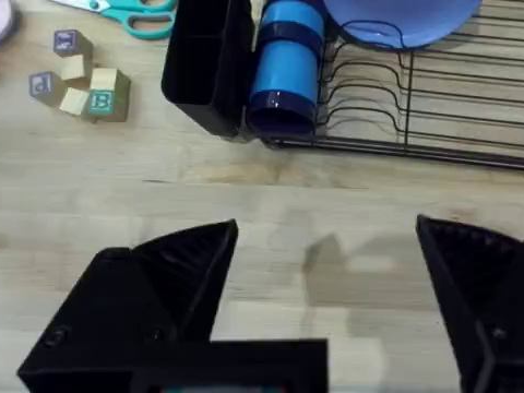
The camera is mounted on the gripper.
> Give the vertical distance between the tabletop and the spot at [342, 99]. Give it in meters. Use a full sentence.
The spot at [342, 99] is 0.000 meters above the tabletop.
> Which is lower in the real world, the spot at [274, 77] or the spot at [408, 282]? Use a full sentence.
The one that's lower is the spot at [408, 282].
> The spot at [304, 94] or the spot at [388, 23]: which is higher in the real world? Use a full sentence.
The one that's higher is the spot at [304, 94].
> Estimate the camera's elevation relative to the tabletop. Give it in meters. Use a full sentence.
The lens's height over the tabletop is 0.470 meters.
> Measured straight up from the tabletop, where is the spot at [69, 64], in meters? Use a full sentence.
Relative to the tabletop, the height of the spot at [69, 64] is 0.031 meters.
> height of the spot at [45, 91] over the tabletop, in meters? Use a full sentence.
Relative to the tabletop, the height of the spot at [45, 91] is 0.031 meters.
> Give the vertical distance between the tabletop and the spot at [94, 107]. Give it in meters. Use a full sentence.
The spot at [94, 107] is 0.030 meters above the tabletop.
